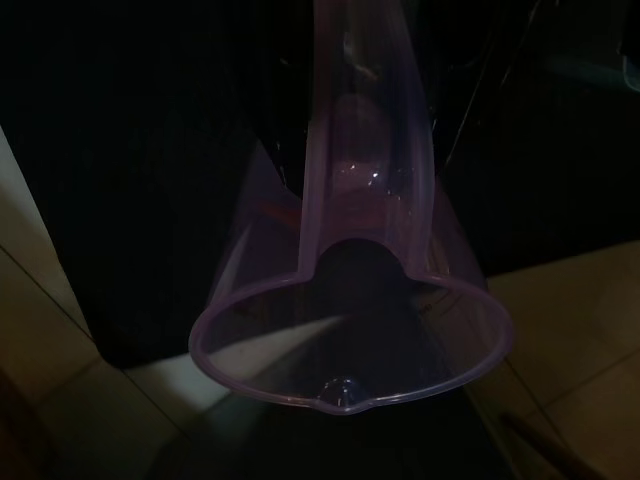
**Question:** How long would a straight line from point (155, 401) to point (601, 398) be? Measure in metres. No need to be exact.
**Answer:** 0.89 metres

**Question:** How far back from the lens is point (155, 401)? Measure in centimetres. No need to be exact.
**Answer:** 75 centimetres

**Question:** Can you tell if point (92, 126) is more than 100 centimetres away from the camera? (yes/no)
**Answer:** No

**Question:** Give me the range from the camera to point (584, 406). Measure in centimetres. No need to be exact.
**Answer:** 80 centimetres

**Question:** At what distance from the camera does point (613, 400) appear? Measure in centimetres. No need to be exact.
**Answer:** 80 centimetres

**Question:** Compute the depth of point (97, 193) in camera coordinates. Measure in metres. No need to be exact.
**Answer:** 0.62 metres

